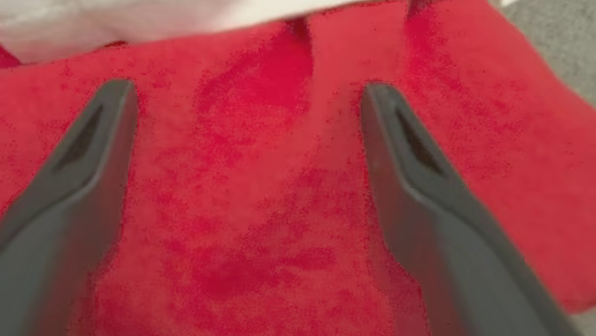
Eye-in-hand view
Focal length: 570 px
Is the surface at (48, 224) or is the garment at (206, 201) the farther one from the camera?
The garment at (206, 201)
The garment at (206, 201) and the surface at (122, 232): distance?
0.6 inches
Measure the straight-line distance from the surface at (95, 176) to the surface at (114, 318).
1.0 inches
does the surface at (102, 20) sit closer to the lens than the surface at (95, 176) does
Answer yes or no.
No
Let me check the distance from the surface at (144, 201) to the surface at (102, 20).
1.4 inches
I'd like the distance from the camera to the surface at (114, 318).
3.6 inches
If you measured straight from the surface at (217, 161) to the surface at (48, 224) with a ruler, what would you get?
1.4 inches
